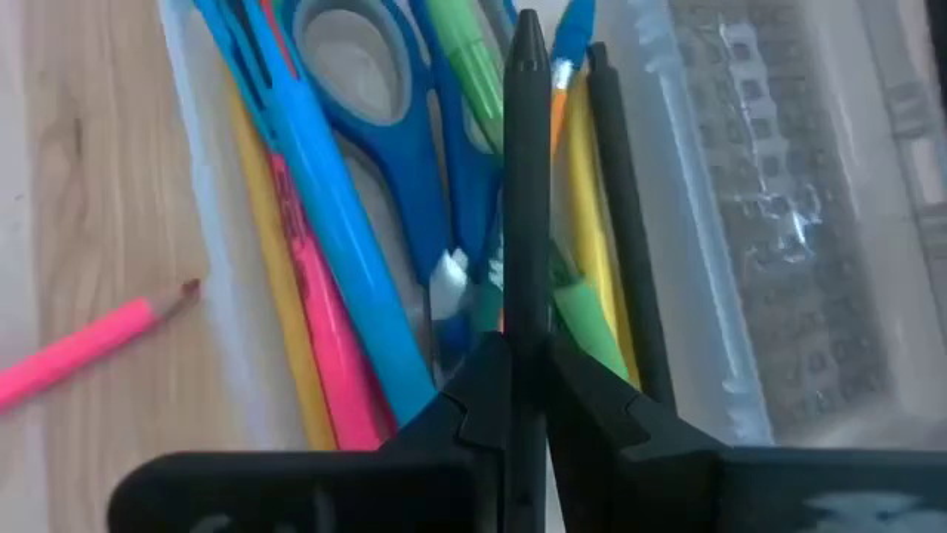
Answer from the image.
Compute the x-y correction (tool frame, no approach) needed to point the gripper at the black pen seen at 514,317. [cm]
0.2 cm to the left, 1.2 cm up
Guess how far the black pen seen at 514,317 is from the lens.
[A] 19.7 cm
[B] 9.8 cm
B
